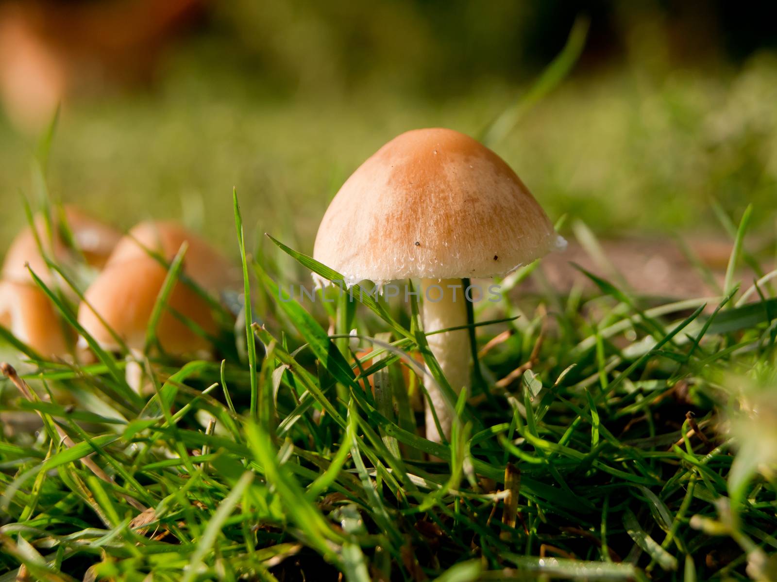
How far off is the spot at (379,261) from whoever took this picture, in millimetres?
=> 118 mm
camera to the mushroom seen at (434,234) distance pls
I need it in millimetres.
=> 118 mm
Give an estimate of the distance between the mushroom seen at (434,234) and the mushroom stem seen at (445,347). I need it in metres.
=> 0.027 m
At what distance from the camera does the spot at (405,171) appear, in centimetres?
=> 12.3 cm
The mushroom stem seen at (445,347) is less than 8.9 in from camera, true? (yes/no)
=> yes
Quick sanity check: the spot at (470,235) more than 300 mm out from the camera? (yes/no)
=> no
